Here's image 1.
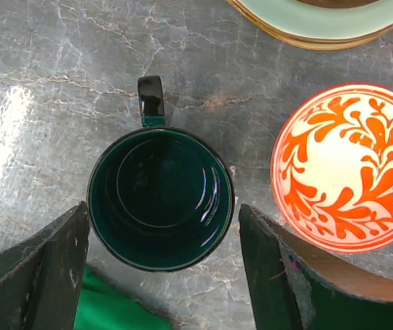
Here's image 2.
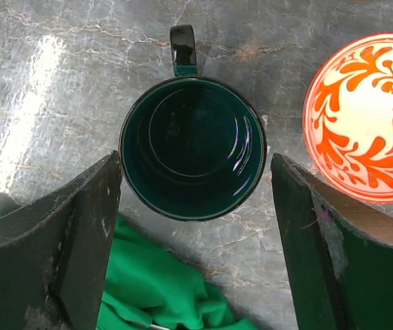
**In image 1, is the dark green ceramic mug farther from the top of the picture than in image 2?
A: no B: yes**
B

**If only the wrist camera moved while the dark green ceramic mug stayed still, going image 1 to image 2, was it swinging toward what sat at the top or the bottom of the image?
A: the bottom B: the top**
A

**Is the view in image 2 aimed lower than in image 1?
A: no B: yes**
B

